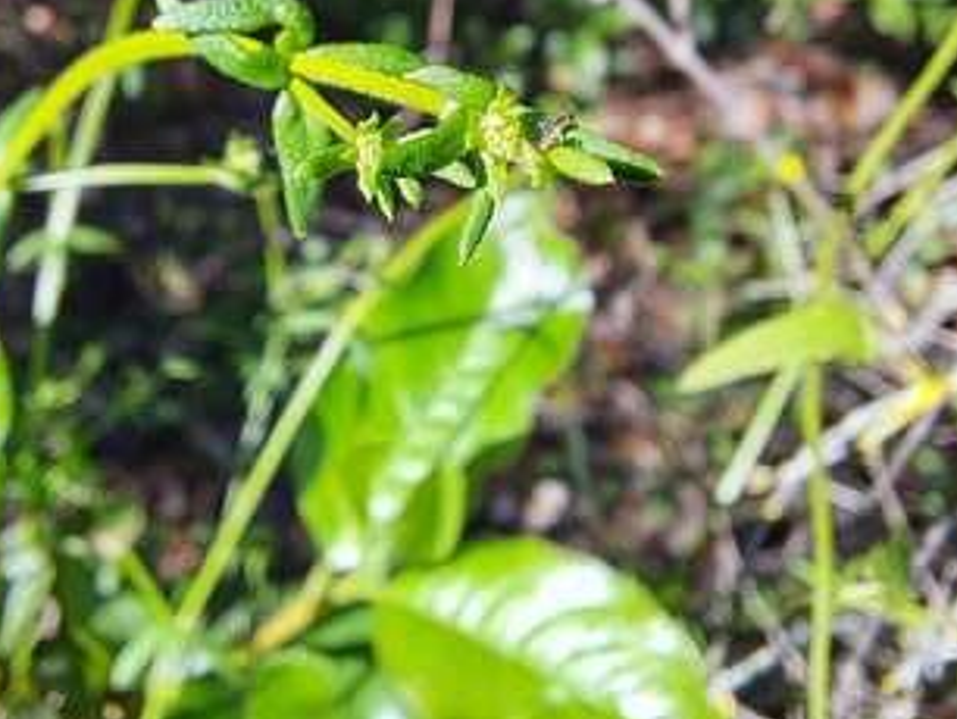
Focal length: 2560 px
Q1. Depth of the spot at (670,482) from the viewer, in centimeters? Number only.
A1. 47.8

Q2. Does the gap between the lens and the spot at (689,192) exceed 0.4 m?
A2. Yes.

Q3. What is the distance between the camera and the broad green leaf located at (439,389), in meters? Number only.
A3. 0.402

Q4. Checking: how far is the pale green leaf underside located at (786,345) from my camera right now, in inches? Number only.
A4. 14.7

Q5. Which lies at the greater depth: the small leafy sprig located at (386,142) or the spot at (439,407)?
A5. spot at (439,407)

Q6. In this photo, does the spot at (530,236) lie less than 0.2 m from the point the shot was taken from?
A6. No.

